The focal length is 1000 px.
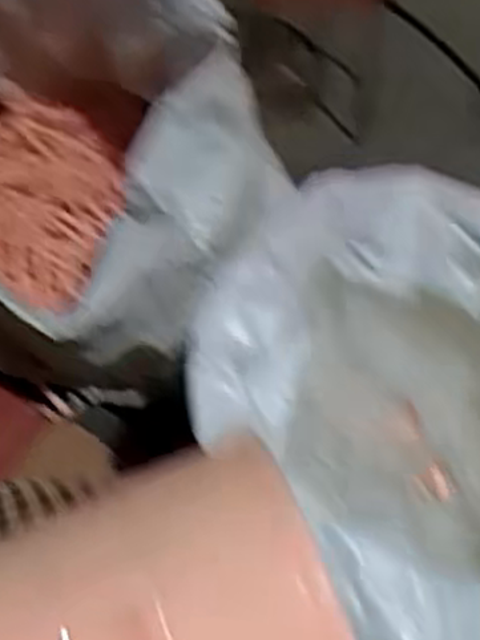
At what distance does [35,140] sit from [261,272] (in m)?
0.50

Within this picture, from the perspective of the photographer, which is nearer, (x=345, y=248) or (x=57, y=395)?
(x=345, y=248)

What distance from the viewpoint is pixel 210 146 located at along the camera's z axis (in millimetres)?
897

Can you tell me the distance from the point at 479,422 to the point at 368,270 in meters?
0.15

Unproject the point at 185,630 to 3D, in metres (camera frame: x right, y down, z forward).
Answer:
(-0.020, 0.114, 0.357)

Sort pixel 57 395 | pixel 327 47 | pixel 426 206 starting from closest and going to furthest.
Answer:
1. pixel 426 206
2. pixel 57 395
3. pixel 327 47

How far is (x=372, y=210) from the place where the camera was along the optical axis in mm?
799

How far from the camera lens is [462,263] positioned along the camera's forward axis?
79.4 centimetres

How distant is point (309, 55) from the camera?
159.2 cm

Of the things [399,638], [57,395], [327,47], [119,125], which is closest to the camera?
[399,638]

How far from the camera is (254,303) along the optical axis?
74.8 centimetres

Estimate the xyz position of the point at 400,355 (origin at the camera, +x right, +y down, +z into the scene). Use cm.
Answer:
(12.8, 2.9, 81.6)

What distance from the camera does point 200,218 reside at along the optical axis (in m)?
0.89

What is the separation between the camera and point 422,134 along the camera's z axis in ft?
5.11

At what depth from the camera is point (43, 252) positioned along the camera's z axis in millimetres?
1071

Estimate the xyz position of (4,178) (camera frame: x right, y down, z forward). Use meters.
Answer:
(-0.262, -0.157, 1.120)

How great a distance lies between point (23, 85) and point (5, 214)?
17.5 cm

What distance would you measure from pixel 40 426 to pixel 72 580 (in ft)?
2.23

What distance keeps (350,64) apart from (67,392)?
0.82 metres

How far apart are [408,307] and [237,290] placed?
0.501 feet

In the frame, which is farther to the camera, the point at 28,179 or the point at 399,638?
the point at 28,179

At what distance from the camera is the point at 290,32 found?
5.331 ft

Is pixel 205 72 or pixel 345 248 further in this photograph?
pixel 205 72
